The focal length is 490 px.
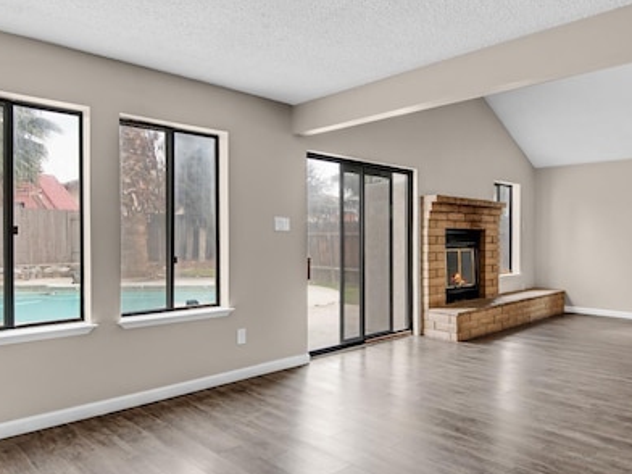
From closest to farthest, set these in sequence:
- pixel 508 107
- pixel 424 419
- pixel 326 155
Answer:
pixel 424 419
pixel 326 155
pixel 508 107

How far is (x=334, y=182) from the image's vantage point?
5333mm

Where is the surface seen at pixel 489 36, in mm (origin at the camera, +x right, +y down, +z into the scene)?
(1099, -1265, 3056)

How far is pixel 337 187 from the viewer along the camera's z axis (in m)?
5.35

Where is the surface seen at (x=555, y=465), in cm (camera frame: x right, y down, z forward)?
(132, 125, 258)

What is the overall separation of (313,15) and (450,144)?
4.23 meters

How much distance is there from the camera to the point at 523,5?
8.72ft

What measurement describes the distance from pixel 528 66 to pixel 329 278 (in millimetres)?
2957

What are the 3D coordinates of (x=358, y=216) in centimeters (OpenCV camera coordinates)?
(50, -23, 554)

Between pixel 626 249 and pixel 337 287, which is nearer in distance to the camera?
pixel 337 287

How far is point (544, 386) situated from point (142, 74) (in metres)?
4.09

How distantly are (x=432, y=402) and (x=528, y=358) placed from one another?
181cm

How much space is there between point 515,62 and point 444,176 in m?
3.45

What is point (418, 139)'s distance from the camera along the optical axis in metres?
6.15

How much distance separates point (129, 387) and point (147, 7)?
2601 mm

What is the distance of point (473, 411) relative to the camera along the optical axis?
3.43 metres

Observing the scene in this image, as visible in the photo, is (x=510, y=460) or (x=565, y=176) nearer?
(x=510, y=460)

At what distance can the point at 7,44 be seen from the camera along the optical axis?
10.5 feet

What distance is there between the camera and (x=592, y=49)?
9.15ft

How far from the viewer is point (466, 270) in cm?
695

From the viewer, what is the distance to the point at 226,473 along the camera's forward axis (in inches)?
102

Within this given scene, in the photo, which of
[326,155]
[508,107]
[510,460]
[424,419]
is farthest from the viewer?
[508,107]

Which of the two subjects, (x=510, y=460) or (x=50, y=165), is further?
(x=50, y=165)
